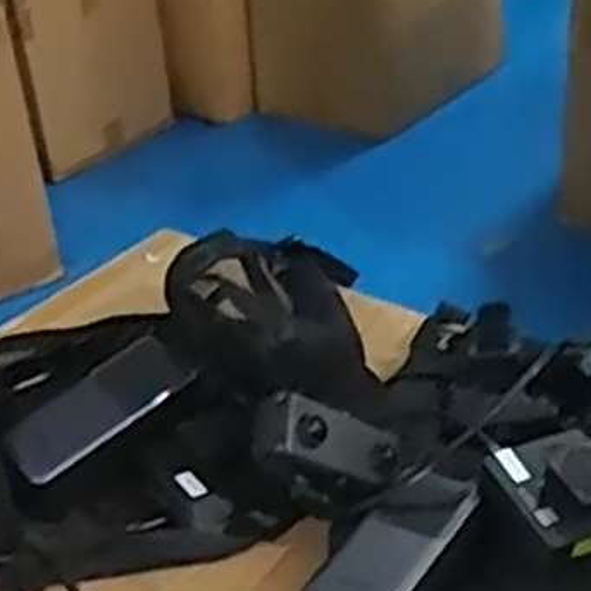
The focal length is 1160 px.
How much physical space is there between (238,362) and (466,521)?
0.20m

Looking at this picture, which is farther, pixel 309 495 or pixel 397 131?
pixel 397 131

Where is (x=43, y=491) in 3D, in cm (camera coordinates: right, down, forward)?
(-15.5, 12.2, 71.7)

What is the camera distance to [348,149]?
2908mm

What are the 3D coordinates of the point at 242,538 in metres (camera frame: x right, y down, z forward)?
(-0.033, 0.150, 0.711)

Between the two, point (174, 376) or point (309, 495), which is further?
point (174, 376)

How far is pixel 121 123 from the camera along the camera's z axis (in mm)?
2916

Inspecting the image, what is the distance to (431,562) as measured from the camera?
0.63 meters

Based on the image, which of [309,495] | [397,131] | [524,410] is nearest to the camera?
[309,495]

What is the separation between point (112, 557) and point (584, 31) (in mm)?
1781

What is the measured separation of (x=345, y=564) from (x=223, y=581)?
98 millimetres

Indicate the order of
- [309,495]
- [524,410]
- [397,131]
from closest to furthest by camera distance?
1. [309,495]
2. [524,410]
3. [397,131]

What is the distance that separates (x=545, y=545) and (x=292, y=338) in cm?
23.0

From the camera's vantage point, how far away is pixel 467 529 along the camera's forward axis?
2.150 ft

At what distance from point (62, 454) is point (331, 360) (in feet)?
0.64

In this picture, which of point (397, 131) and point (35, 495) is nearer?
point (35, 495)

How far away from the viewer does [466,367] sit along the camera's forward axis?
786 millimetres

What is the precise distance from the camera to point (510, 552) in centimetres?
64.4

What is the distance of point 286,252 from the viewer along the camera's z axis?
36.43 inches

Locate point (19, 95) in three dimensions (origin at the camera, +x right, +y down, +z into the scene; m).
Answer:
(-0.506, -0.366, 2.180)

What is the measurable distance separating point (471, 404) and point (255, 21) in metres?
2.18

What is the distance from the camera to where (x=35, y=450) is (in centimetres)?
72.8

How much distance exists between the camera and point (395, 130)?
115.72 inches
